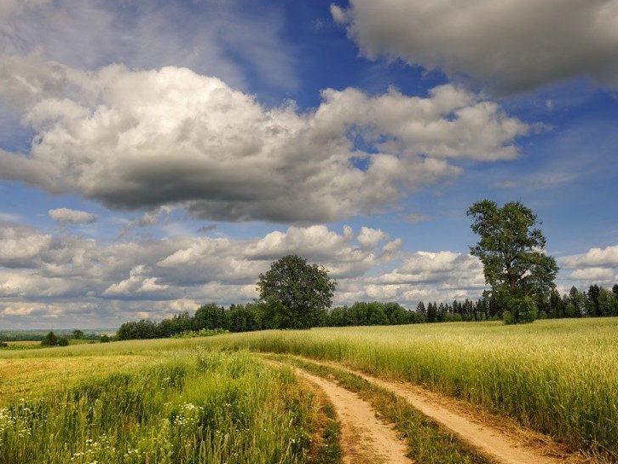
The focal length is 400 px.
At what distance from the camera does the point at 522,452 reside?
8986 mm

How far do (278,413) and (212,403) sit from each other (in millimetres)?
1818

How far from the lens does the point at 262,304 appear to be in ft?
255

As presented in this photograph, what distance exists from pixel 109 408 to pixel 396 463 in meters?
7.63

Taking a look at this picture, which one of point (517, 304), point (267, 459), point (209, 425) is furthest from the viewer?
point (517, 304)

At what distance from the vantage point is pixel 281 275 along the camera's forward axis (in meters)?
76.8

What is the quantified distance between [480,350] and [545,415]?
473 cm

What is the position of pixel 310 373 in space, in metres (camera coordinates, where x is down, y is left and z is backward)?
(7.68, -0.04, -21.32)

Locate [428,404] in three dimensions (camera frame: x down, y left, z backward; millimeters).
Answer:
(5773, -3919, -13309)

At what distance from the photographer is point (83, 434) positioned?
771 centimetres

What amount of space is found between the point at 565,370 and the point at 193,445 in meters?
9.27

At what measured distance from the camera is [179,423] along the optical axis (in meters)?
8.33

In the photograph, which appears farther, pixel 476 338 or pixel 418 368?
pixel 476 338

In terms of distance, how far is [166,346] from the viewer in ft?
171

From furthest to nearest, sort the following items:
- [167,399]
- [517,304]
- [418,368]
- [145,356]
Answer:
[517,304] → [145,356] → [418,368] → [167,399]

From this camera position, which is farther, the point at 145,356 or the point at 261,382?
the point at 145,356

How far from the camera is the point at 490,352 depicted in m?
14.3

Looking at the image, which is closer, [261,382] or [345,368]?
[261,382]

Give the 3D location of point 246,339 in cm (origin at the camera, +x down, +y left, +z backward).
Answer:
(1197, 696, -4340)

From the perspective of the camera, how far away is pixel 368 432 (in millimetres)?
10188

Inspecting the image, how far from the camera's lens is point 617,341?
18161 millimetres

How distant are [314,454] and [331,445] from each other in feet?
1.77

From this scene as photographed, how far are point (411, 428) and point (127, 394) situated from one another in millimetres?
8325
